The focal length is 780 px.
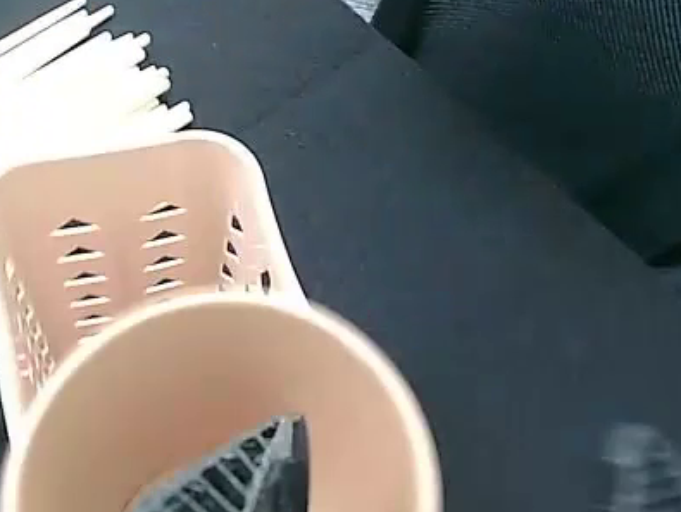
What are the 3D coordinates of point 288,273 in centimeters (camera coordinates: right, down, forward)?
(-1.5, 0.5, 22.4)

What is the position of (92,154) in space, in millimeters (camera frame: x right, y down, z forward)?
(-69, -28, 224)

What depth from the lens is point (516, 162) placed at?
0.437 m

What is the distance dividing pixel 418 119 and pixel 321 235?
0.309ft

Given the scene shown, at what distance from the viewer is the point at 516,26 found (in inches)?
22.18

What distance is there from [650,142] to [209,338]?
507mm

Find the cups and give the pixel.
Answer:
(368, 483)

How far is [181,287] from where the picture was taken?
0.281 m

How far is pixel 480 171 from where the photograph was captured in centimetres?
43.0

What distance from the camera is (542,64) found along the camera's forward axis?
58.0 centimetres

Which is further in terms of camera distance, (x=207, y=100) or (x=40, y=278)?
(x=207, y=100)

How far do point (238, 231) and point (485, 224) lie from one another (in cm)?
19.8

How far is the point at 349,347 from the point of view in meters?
0.203

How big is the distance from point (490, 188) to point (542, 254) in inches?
1.79

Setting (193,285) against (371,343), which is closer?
(193,285)

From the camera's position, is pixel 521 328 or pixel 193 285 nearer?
pixel 193 285

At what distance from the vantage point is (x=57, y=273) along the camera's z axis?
0.823 ft

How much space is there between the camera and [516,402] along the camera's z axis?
371mm

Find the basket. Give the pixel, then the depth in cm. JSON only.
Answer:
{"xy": [109, 231], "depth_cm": 24.9}
